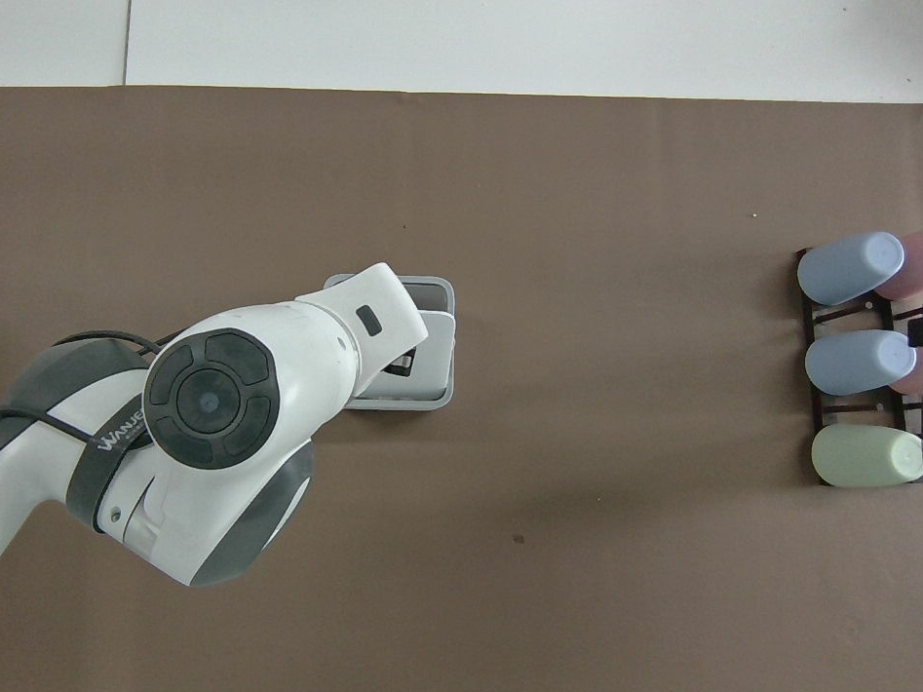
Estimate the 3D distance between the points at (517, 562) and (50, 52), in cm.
94.4
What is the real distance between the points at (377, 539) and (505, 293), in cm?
36.1
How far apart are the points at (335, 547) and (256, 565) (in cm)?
10.2
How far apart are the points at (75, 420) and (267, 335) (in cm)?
13.1
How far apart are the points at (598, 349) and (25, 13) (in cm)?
92.8
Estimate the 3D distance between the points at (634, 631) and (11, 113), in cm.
108.0
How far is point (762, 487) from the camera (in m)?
0.857
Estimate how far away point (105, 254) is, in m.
0.891
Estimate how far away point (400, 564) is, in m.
0.846
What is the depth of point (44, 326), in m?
0.881
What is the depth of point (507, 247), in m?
0.899
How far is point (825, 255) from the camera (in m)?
0.826
